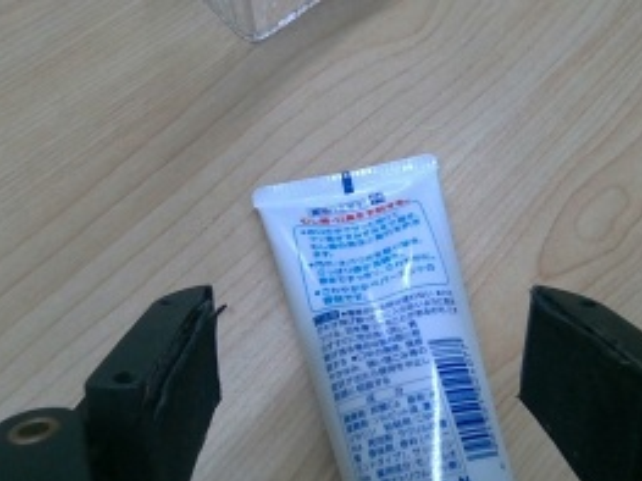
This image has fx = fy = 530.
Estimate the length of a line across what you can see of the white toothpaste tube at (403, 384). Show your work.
True span ≈ 4.4 cm
Endpoints: (323, 405), (482, 364)
Span in pixels = √((482 − 323)² + (405 − 364)²) = 164 px
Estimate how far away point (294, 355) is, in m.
0.166
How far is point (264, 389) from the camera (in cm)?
16.3
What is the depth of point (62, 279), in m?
0.174
